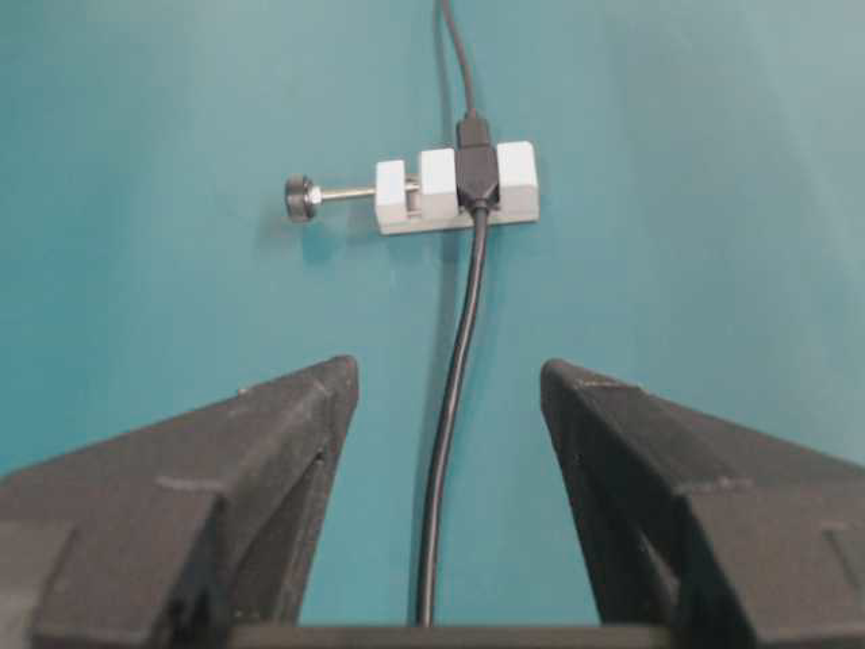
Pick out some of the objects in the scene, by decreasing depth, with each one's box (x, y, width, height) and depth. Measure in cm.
1. white clamp: [374, 142, 165, 93], 33.5 cm
2. black cable: [416, 207, 72, 419], 28.0 cm

